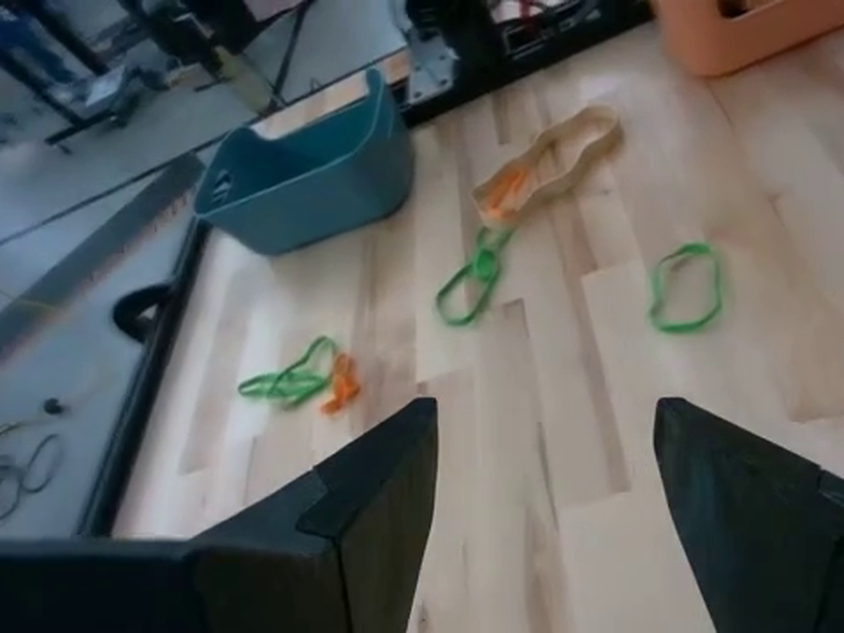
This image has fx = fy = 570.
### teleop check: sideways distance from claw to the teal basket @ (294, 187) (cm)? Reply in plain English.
I'd say 18.4 cm left.

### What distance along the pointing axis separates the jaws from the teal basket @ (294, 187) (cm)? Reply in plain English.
Looks like 39.5 cm.

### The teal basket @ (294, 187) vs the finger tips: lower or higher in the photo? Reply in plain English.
The teal basket @ (294, 187) is higher in the photo.

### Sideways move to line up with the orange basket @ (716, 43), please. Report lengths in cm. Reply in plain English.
Should be 15.3 cm right.

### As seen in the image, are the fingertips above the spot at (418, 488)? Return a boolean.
True.

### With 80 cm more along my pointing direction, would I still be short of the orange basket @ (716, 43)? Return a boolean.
False

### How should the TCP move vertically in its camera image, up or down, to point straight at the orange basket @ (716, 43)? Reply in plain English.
Needs to go up.

